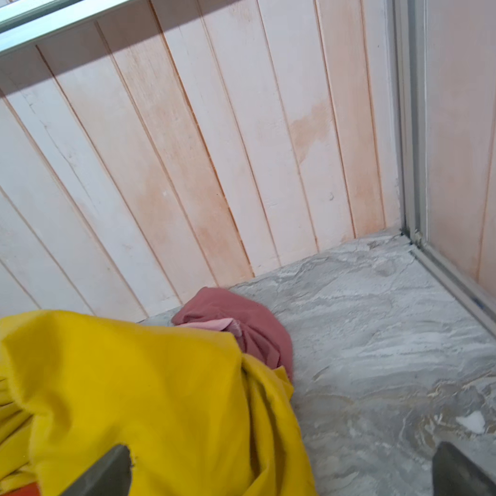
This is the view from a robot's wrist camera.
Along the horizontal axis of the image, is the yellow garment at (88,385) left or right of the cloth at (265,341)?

left

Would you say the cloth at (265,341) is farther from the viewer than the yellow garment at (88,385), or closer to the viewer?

farther

